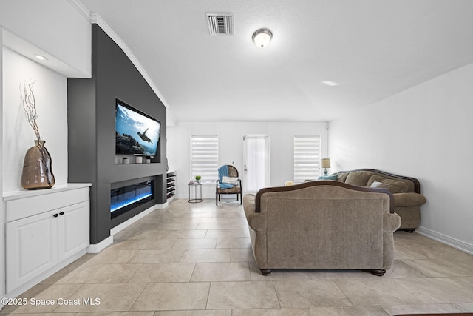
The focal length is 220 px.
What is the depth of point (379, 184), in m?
3.766
